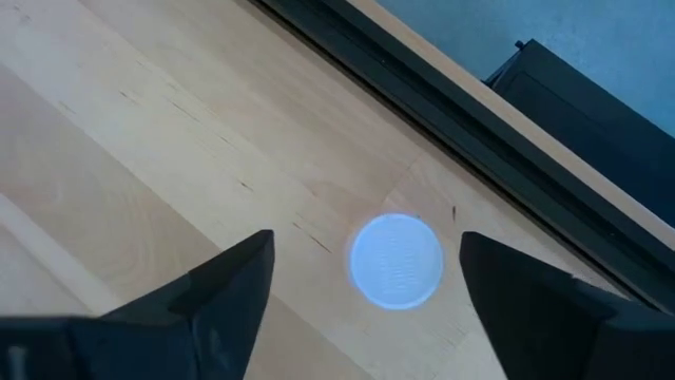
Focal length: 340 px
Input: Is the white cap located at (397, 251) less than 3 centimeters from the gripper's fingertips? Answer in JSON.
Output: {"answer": true}
